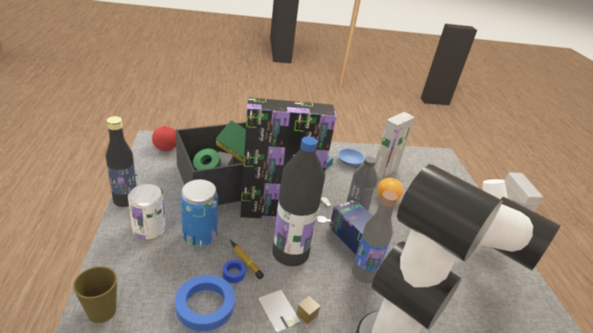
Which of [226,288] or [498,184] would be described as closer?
[226,288]

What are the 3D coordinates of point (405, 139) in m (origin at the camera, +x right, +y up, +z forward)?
(0.327, 0.081, 1.257)

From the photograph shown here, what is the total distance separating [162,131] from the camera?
3.986 ft

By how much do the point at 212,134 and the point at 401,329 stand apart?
2.402 feet

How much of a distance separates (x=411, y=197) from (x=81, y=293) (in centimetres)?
61.3

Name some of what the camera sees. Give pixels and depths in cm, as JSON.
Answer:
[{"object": "card", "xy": [278, 310], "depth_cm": 85.0}, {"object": "box", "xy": [277, 147], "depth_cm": 94.3}, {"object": "bottle", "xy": [298, 205], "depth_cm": 84.6}]

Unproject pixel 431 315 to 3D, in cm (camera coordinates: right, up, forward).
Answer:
(20.5, -22.7, 63.7)

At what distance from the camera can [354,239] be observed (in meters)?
0.993

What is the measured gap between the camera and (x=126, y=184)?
3.294ft

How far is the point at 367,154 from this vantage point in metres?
1.384

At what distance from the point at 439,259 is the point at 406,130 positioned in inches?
26.44

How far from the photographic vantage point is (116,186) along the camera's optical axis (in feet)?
3.285

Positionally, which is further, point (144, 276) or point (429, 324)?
point (144, 276)

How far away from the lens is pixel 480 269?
40.00 inches

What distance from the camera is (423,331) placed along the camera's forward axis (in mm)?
854

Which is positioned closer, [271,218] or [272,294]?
[272,294]

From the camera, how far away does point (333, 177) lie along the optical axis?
1253mm

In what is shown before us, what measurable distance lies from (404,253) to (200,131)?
2.328 ft
